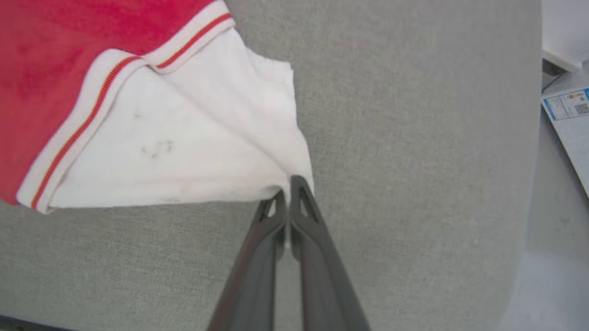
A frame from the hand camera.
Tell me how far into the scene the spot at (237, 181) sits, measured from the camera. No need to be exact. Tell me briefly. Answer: Depth: 15 centimetres.
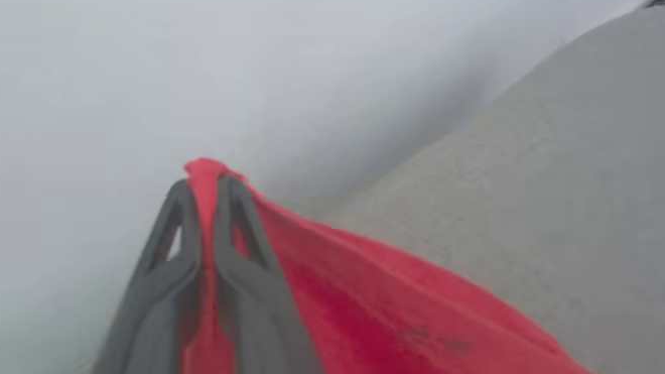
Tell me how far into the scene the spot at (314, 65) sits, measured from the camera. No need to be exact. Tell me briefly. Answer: Depth: 39 centimetres.
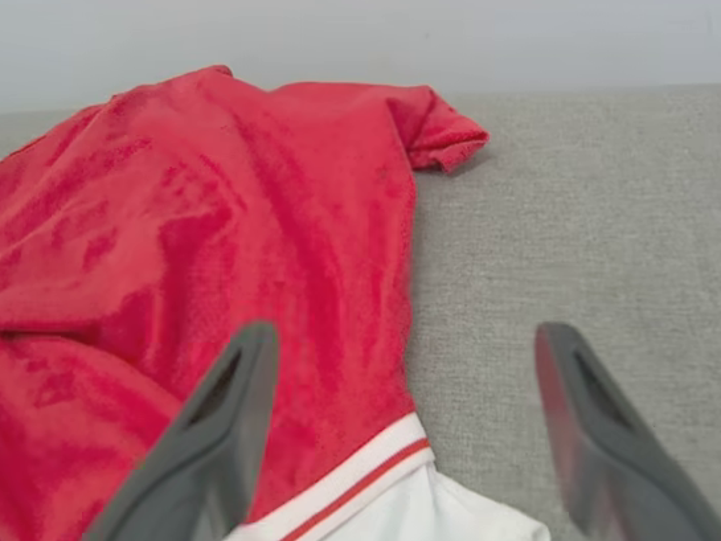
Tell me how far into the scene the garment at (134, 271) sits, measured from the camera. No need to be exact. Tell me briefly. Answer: Depth: 29 centimetres.
